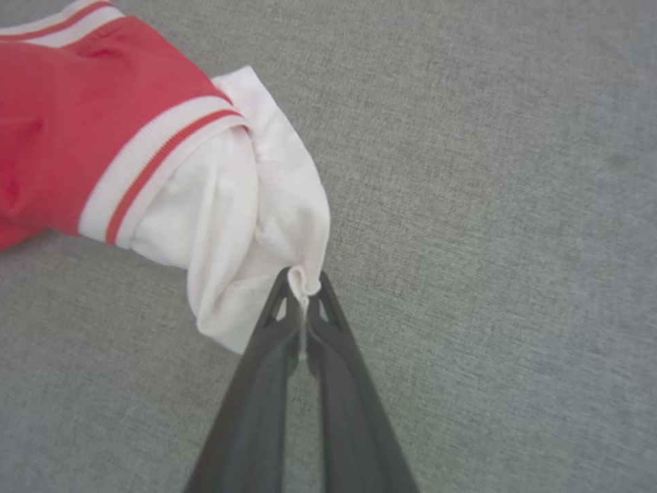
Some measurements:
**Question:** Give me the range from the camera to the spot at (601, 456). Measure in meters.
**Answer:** 0.123

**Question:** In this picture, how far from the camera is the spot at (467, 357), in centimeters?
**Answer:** 12.6

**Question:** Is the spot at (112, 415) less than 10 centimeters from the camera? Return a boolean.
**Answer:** False

